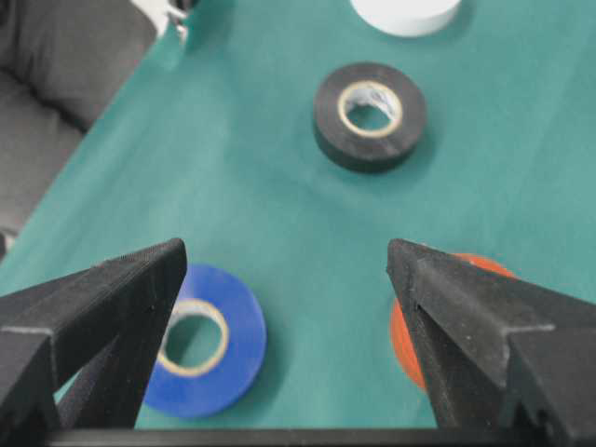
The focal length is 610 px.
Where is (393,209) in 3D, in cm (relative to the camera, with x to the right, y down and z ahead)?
(5.6, -1.3, 34.3)

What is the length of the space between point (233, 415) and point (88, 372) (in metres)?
0.183

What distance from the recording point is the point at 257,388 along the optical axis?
0.989ft

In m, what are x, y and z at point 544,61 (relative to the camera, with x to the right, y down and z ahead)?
(0.160, -0.109, 0.386)

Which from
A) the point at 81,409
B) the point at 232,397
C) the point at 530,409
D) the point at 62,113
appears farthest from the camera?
the point at 62,113

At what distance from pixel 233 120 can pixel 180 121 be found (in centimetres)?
3.1

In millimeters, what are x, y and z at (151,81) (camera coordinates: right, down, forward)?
(-87, -91, 366)

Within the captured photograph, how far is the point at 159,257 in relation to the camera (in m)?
0.134

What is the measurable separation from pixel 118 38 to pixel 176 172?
37.7 cm

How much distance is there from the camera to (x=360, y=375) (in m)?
0.306

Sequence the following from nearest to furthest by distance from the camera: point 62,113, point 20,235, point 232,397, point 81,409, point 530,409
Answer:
1. point 530,409
2. point 81,409
3. point 232,397
4. point 20,235
5. point 62,113

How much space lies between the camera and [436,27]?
388mm

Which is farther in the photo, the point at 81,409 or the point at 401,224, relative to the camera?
the point at 401,224

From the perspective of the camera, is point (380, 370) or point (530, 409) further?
point (380, 370)

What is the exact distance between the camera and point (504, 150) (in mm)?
361

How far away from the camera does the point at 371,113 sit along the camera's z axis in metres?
0.366

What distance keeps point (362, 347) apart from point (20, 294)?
0.746 ft

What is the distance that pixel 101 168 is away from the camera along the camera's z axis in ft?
1.124

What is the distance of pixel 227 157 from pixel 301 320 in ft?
0.344

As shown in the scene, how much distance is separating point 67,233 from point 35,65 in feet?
1.302

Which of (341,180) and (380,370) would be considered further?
(341,180)

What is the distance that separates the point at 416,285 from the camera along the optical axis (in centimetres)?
13.0

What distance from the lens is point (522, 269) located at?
0.333m
